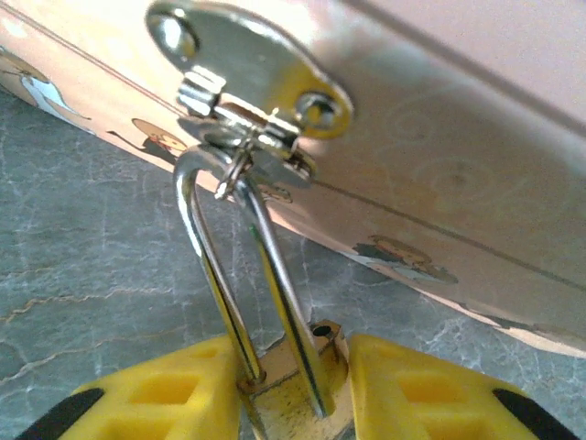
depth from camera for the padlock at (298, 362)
Around 0.076 meters.

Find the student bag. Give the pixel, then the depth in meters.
I don't see the student bag anywhere in the frame.

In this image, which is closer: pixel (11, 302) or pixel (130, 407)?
Pixel (130, 407) is closer to the camera.

